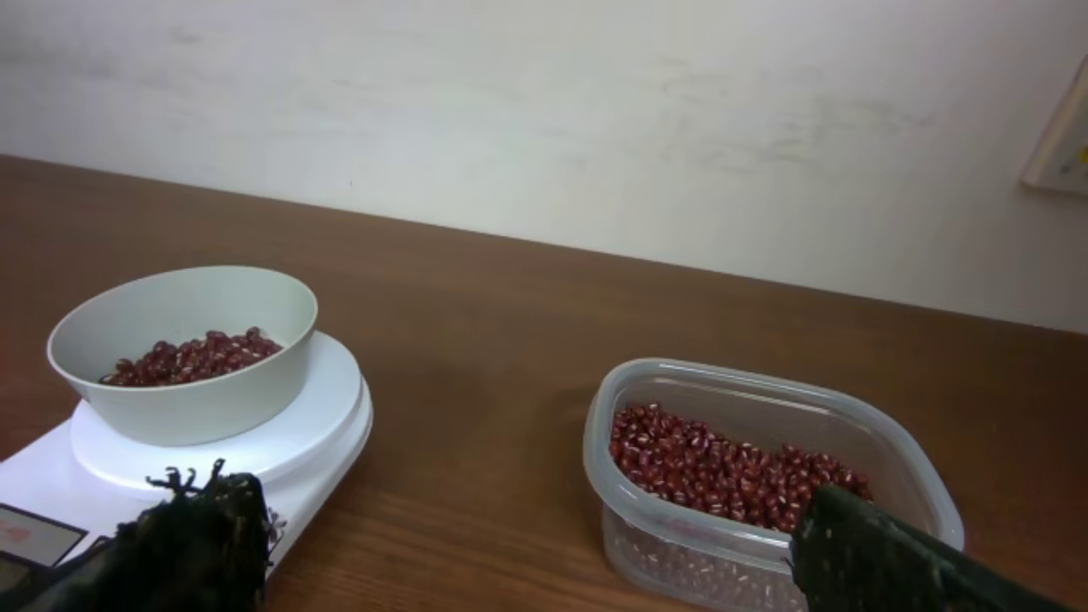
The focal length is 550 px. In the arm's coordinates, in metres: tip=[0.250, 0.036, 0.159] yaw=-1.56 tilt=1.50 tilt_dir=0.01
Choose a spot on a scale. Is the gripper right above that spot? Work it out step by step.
Scale: at (77, 490)
Where the gripper would land: below the picture
Offset right in the picture ≈ -0.210 m
Offset up in the picture ≈ 0.117 m
Picture right, in the arm's axes = (cos(yaw), sin(yaw)) = (cos(-1.56), sin(-1.56)) = (0.011, -1.000)
Picture up, in the arm's axes = (-sin(yaw), cos(yaw)) = (1.000, 0.011)
Move = offset right × picture right + offset up × picture up = -0.210 × (0.011, -1.000) + 0.117 × (1.000, 0.011) = (0.115, 0.211) m
New position = tip + move = (0.250, 0.036) + (0.115, 0.211) = (0.365, 0.247) m
Length of the move = √(0.115² + 0.211²) = 0.240 m
Lined up (within 0.02 m)? 0.240 ≥ 0.02, so no
